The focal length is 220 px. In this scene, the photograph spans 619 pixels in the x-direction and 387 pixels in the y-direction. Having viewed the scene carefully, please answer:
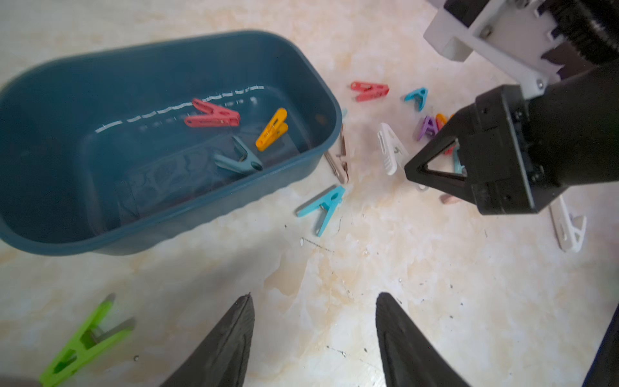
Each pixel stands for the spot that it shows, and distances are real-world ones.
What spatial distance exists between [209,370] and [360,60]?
0.398 meters

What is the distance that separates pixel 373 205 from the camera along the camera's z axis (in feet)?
0.790

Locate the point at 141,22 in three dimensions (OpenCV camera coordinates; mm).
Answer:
(-239, -218, 306)

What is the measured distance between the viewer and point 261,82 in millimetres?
277

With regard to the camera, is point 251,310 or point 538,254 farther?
point 538,254

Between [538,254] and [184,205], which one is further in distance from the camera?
[538,254]

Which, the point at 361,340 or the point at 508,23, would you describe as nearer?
the point at 508,23

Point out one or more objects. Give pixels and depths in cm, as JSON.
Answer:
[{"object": "white bracket", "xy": [485, 30], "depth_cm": 14.1}]

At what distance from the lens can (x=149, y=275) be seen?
0.576 ft

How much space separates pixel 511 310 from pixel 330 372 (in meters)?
0.192

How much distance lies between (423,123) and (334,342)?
0.285m

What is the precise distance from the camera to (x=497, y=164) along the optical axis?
0.119 metres

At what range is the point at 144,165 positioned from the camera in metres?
0.212

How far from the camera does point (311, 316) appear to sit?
18.3cm

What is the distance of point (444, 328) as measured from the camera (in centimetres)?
19.7

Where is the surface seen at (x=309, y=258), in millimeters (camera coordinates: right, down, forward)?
(-1, 63, 204)

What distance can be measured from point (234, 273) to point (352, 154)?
0.583 feet

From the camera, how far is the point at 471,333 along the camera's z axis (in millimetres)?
200
